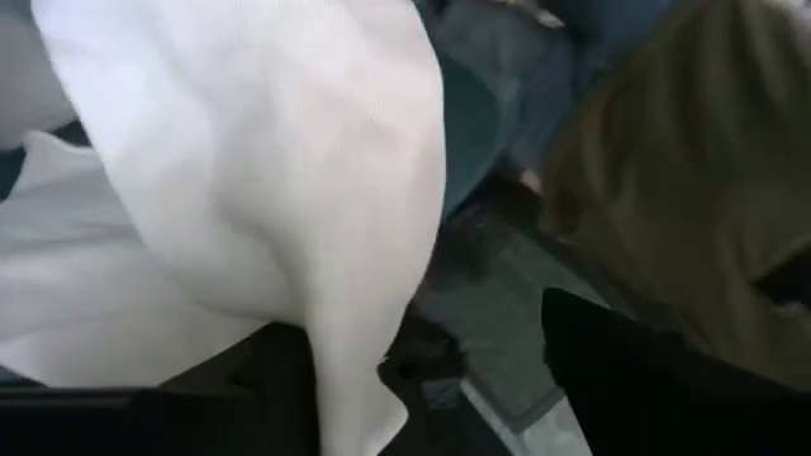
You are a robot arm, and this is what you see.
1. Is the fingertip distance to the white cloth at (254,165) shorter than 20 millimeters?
No
